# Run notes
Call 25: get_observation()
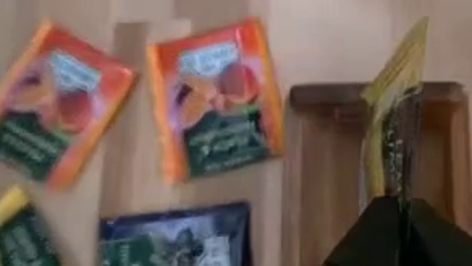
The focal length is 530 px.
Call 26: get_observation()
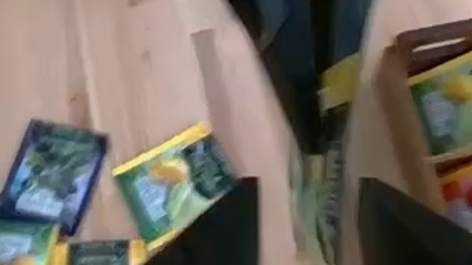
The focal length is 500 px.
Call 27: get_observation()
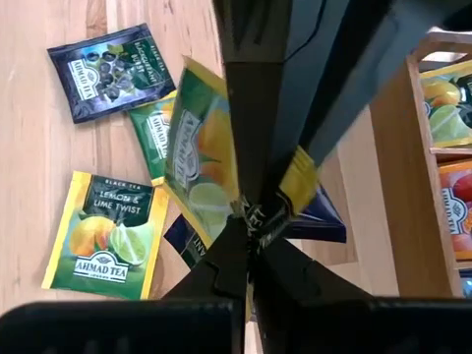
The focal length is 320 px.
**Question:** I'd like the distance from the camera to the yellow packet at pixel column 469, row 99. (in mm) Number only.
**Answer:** 242

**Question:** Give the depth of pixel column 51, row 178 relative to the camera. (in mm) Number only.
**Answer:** 208

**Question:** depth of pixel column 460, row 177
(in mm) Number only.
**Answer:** 227

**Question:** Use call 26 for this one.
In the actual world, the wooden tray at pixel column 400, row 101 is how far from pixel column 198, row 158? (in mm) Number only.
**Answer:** 147

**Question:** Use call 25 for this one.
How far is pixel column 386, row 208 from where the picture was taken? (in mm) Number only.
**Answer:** 95

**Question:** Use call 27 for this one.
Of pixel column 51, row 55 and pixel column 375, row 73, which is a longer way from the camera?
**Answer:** pixel column 51, row 55

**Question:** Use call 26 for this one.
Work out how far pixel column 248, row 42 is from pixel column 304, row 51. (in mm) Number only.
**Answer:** 255

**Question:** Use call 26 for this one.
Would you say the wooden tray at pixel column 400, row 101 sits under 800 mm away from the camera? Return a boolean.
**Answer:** true

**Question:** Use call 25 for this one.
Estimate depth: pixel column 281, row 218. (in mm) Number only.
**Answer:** 265

